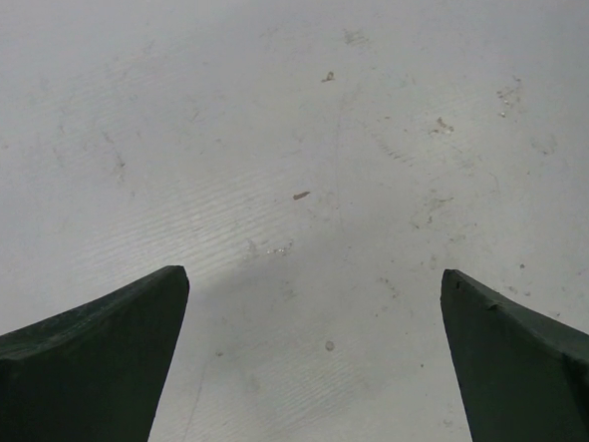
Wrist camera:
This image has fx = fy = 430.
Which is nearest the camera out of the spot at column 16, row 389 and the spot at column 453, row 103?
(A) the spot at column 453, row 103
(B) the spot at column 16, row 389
B
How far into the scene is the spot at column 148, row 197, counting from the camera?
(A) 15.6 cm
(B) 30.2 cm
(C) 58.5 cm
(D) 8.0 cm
B
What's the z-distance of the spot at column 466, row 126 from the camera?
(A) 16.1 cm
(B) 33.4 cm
B
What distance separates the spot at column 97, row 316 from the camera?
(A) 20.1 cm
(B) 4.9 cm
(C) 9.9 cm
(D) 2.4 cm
C
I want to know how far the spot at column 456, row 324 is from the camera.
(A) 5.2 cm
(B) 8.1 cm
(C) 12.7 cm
C
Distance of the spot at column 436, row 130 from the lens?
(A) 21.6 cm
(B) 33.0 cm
B
